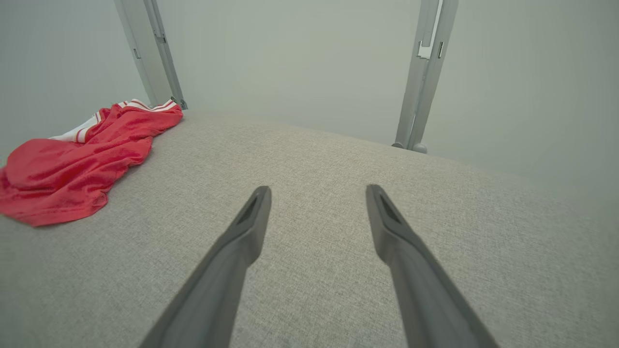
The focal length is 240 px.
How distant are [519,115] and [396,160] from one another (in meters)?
0.349

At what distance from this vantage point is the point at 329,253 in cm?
21.0

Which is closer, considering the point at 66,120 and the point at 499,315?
the point at 499,315

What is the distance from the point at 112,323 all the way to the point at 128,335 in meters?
0.019

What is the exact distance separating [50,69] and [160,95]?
33.5cm

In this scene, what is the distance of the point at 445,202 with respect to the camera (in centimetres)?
26.4

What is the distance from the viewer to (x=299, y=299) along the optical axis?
179 millimetres

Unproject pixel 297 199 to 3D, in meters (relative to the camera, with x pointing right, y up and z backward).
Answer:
(-0.012, -0.030, -0.268)

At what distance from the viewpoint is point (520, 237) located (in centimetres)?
22.3

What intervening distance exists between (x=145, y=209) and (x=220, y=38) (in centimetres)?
65.4

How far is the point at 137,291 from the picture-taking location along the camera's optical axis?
0.189 meters

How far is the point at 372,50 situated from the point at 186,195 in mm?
507

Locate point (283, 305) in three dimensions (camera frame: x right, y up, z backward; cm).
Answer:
(-1.9, -9.9, -17.6)

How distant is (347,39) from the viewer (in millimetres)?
564

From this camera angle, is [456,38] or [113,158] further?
[456,38]

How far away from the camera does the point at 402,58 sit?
52.9 cm

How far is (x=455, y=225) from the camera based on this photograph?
0.771ft

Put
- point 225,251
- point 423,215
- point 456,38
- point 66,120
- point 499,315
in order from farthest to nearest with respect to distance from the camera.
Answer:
point 66,120 > point 456,38 > point 423,215 > point 499,315 > point 225,251

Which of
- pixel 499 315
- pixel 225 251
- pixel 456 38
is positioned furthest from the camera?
pixel 456 38

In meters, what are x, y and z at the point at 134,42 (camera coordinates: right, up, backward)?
(-0.618, 0.465, -0.823)

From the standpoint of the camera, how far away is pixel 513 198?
0.274m

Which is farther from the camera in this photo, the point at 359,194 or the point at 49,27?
the point at 49,27

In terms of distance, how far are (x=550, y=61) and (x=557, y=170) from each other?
0.767 ft
